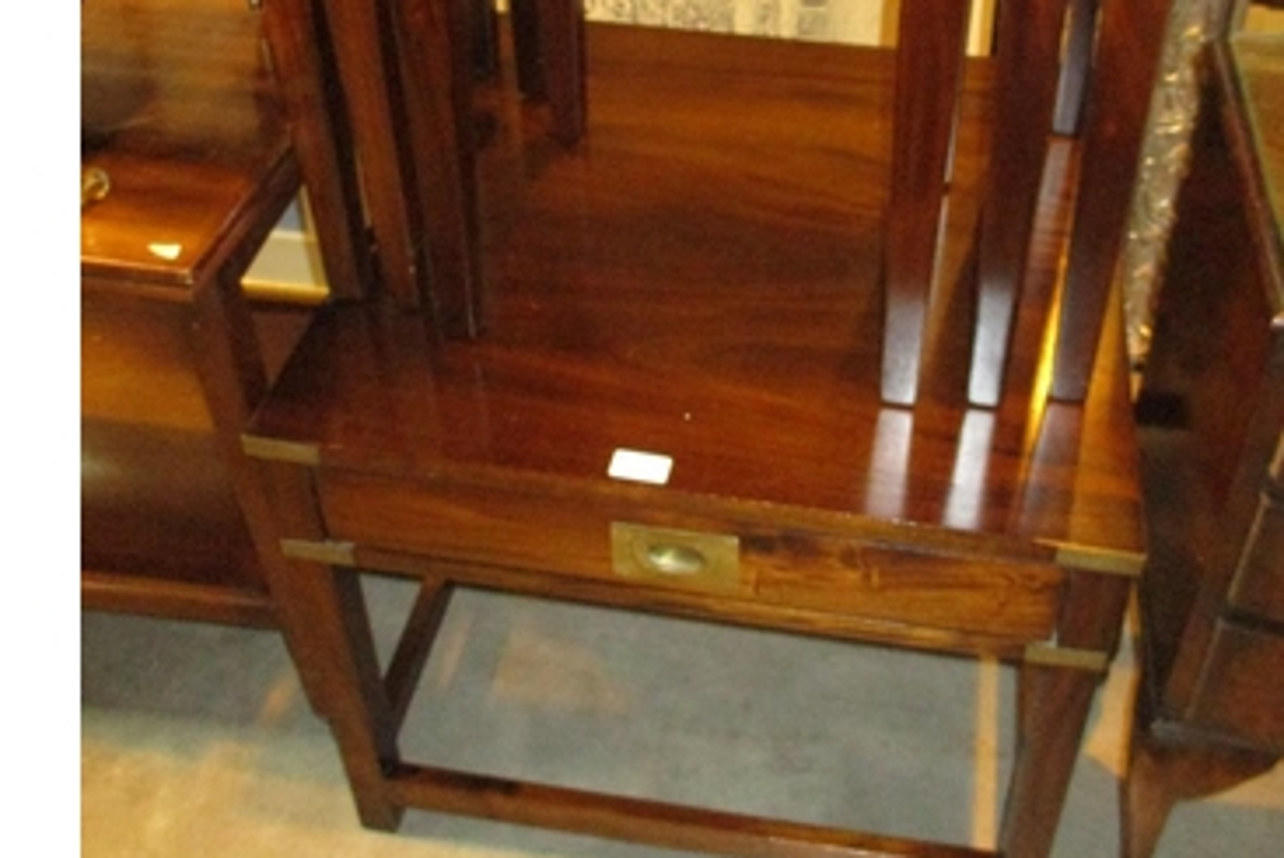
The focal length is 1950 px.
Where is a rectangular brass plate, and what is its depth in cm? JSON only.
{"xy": [673, 555], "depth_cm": 128.9}
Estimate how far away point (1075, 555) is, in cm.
122.3
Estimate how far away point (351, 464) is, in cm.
128.9
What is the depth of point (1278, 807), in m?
1.634
